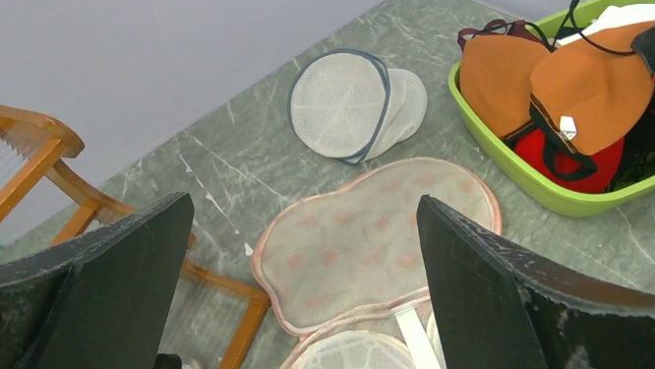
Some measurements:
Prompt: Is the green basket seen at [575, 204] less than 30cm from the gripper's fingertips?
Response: no

